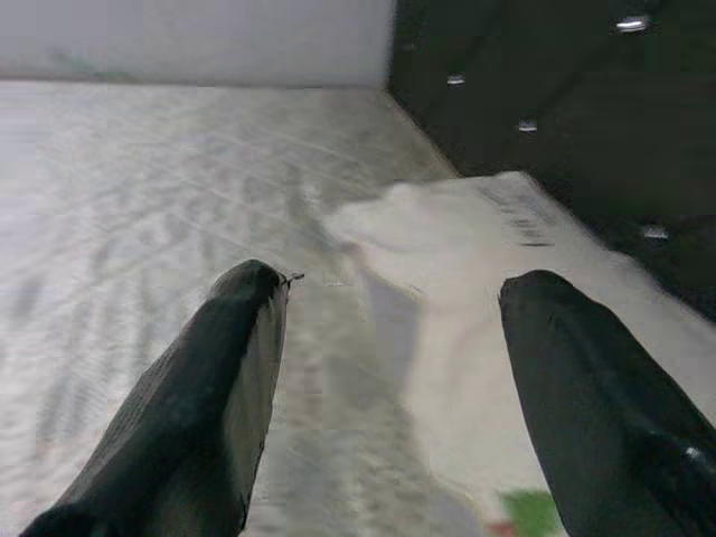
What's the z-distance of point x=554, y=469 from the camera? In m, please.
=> 0.078 metres or so.
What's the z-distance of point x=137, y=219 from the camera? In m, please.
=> 0.745 metres or so.
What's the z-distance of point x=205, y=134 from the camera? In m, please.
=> 1.012 metres or so.
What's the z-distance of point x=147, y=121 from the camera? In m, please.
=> 1.034 metres or so.
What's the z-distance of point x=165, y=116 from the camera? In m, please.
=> 1.061 metres or so.
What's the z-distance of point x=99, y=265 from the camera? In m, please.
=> 0.651 metres or so.
